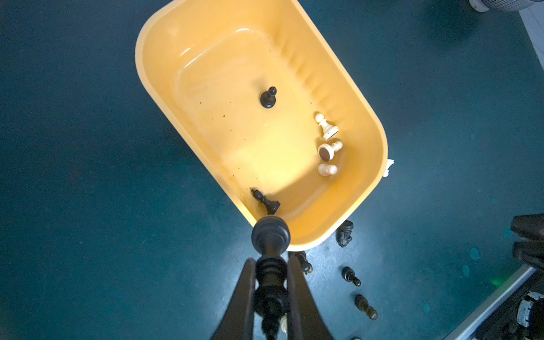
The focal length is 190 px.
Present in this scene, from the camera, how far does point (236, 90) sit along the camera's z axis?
230mm

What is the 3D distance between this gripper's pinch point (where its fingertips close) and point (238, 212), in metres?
0.14

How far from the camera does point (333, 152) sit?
0.23 metres

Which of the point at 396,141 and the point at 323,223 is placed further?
the point at 396,141

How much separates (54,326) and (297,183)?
0.29 metres

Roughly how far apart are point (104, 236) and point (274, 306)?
0.22 meters

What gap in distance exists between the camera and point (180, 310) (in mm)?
213

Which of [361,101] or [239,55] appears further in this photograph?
[239,55]

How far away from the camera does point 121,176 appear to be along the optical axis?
0.21 meters

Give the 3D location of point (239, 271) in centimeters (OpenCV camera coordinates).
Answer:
(-3.5, 11.9, 22.7)

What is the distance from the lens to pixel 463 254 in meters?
0.29

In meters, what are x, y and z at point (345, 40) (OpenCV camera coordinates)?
(0.106, -0.163, 0.266)

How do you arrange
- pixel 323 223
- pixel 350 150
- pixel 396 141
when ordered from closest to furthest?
pixel 323 223
pixel 350 150
pixel 396 141

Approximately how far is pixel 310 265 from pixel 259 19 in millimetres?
287

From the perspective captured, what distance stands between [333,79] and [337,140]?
74 millimetres

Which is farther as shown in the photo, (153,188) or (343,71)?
(153,188)

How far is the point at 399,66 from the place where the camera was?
28.2 cm

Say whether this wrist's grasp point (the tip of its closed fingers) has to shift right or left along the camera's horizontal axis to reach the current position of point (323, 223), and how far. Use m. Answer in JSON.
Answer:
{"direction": "right", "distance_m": 0.053}

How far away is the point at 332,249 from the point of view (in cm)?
24.9

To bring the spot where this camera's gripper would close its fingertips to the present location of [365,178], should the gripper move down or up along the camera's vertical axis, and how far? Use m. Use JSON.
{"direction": "up", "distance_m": 0.038}

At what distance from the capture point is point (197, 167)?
224 millimetres

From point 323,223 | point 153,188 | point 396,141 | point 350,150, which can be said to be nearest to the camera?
point 323,223

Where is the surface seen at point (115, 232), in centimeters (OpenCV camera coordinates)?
(-16.6, 6.8, 20.5)

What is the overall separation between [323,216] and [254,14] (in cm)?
23.2

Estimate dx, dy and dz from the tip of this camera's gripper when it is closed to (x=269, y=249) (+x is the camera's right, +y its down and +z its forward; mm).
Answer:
(0, -5, 14)

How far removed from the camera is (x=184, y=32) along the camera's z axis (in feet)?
0.64

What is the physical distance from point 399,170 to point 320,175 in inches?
4.84
